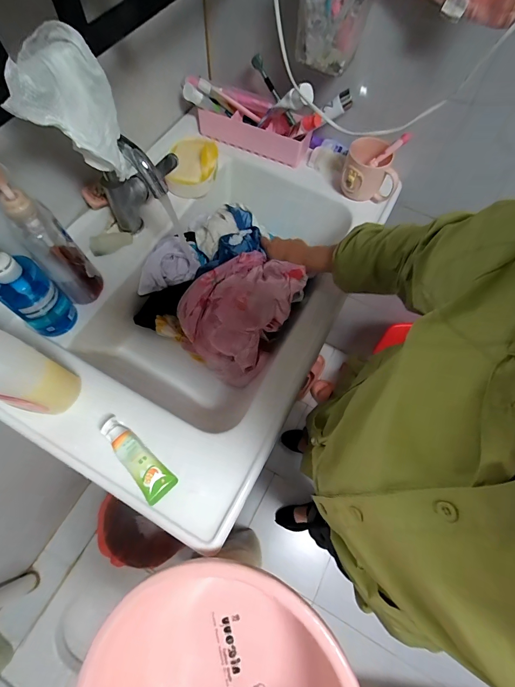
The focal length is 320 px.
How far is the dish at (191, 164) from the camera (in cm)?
66.8
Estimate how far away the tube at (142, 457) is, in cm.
44.7
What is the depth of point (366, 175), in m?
0.599
